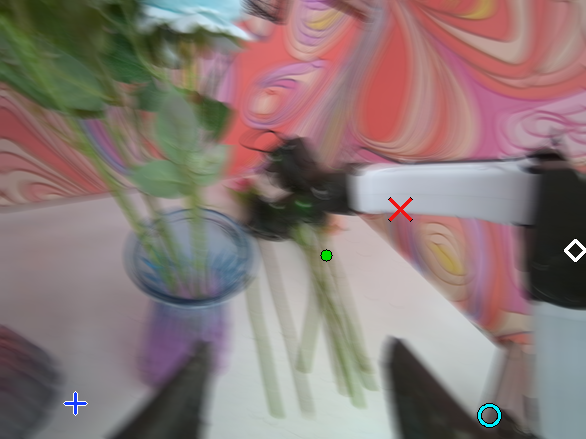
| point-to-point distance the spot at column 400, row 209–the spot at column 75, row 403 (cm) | 43.9 |
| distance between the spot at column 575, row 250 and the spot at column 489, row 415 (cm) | 38.5 |
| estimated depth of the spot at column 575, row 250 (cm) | 20.9 |
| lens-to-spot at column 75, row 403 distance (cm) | 28.9 |
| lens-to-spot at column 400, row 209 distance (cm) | 31.0 |
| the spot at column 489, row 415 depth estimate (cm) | 43.1 |
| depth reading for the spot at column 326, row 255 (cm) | 54.7 |
